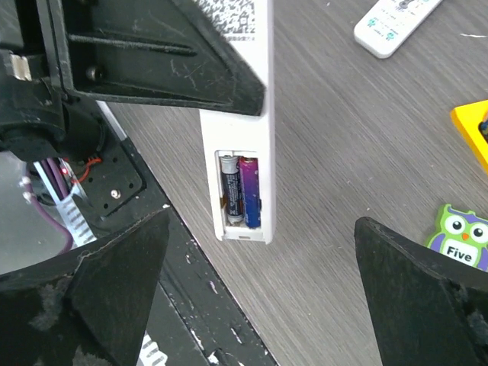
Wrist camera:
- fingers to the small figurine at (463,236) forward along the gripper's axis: 7.5 cm
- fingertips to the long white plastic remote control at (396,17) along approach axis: 27.0 cm
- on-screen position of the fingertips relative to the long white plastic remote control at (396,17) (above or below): Below
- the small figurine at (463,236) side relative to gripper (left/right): Right
